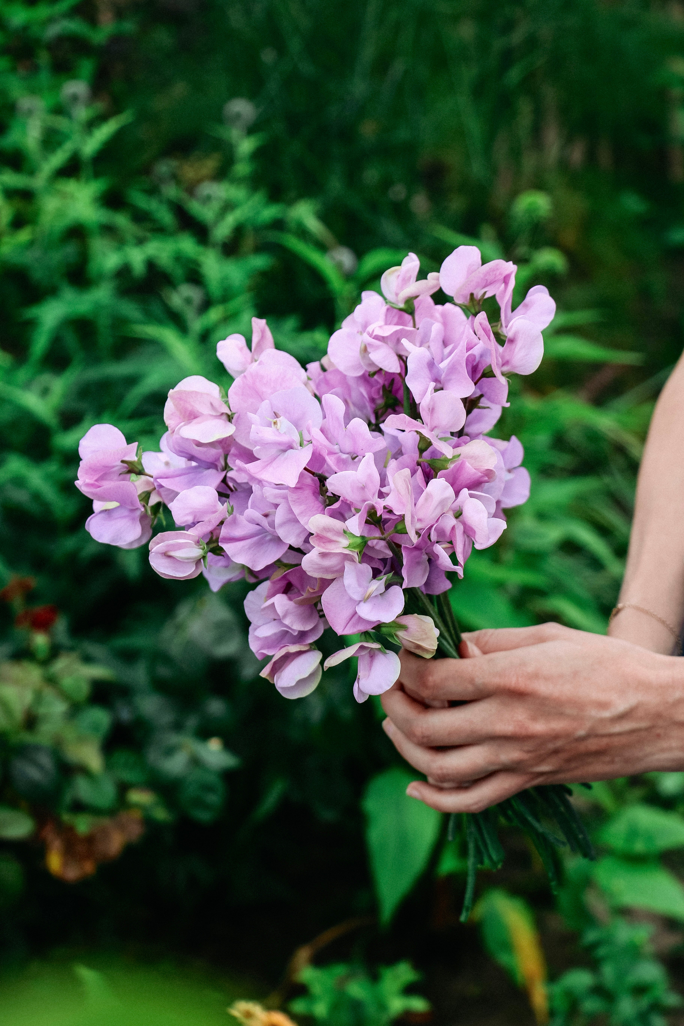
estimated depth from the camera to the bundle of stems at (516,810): 0.55 m
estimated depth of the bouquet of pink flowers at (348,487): 0.41 m
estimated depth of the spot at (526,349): 0.44 m
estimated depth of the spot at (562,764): 0.51 m
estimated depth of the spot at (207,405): 0.44 m
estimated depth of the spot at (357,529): 0.41 m
